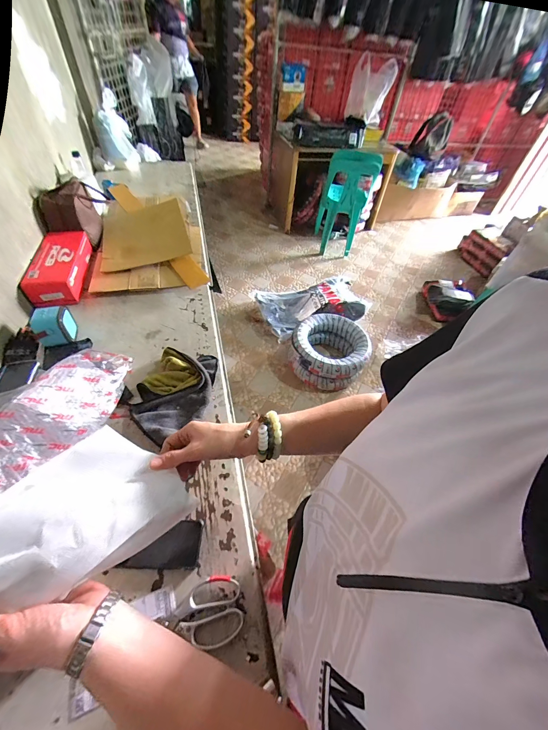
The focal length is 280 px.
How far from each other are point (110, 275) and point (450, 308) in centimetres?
241.9

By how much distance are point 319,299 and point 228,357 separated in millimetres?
797

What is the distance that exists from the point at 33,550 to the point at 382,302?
8.660 ft

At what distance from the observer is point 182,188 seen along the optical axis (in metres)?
1.598

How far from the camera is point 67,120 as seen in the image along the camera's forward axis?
51.44 inches

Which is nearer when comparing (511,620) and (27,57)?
(511,620)

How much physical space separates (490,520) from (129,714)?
306 mm

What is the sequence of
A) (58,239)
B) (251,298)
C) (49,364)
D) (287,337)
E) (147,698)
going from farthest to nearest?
(251,298)
(287,337)
(58,239)
(49,364)
(147,698)

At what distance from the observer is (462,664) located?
122 mm

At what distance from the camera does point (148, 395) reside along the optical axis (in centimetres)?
70.2

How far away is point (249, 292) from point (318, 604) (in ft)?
7.403

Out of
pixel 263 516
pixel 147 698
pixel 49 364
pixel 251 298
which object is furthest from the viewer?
pixel 251 298

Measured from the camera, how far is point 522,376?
17.0 cm

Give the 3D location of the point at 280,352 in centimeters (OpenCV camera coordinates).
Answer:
(4.3, -8.5, 193.7)

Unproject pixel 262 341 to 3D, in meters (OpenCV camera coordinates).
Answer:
(-0.083, -0.167, 2.002)

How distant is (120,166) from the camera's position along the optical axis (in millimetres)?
1626

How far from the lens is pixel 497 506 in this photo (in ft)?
0.463

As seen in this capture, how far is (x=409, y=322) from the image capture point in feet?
7.639

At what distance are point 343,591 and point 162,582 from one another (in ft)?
1.456

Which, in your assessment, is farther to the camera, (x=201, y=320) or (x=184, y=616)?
(x=201, y=320)

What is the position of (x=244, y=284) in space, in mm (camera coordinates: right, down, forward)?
(-251, -681, 2417)

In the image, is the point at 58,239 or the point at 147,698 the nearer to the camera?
the point at 147,698

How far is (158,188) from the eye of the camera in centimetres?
160.1
